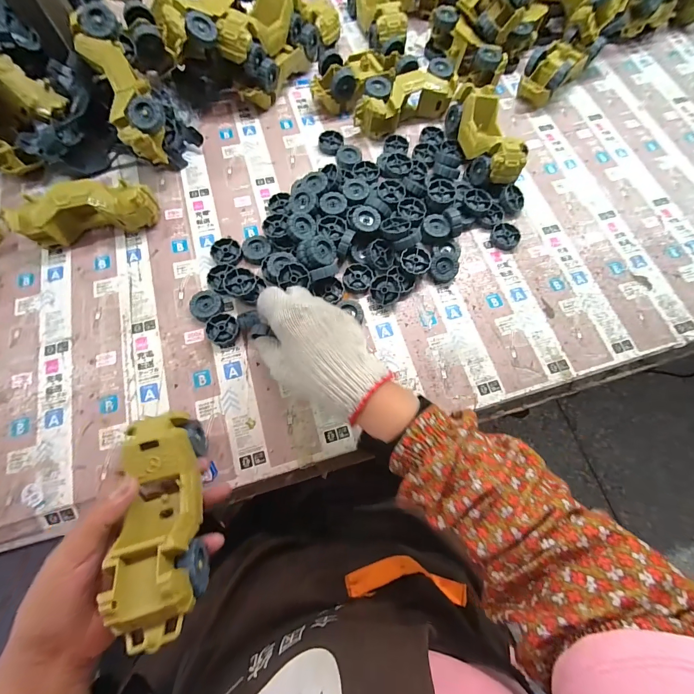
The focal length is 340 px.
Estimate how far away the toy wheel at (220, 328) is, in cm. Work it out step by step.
Edge pixels: (222, 312), (222, 348)
Real size ≈ 4.4 cm
Apparent size = 348 - 312 = 36 px
Depth = focal length × real size / apparent size = 340 × 4.4 / 36 = 41.6 cm
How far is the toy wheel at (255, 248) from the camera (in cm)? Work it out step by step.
Edge pixels: (241, 248), (273, 248)
Real size ≈ 4.2 cm
Apparent size = 273 - 241 = 32 px
Depth = focal length × real size / apparent size = 340 × 4.2 / 32 = 44.6 cm
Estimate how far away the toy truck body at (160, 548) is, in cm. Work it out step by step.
Edge pixels: (177, 414), (144, 654)
Real size ≈ 20.2 cm
Apparent size = √((177 - 144)² + (654 - 414)²) = 242 px
Depth = focal length × real size / apparent size = 340 × 20.2 / 242 = 28.4 cm
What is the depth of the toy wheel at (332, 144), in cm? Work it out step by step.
Edge pixels: (318, 143), (344, 143)
Real size ≈ 4.0 cm
Apparent size = 344 - 318 = 26 px
Depth = focal length × real size / apparent size = 340 × 4.0 / 26 = 52.3 cm
